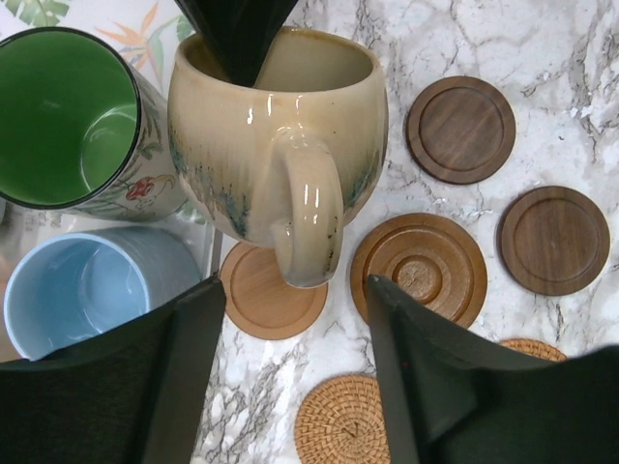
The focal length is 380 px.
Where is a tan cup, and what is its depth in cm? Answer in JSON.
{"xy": [280, 159], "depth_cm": 13.0}
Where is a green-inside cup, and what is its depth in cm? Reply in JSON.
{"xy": [70, 96], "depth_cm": 26.6}
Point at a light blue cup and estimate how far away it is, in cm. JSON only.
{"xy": [80, 285], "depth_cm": 29.9}
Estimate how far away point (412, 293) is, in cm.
30.8
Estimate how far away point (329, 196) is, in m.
0.118
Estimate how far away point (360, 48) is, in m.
0.172
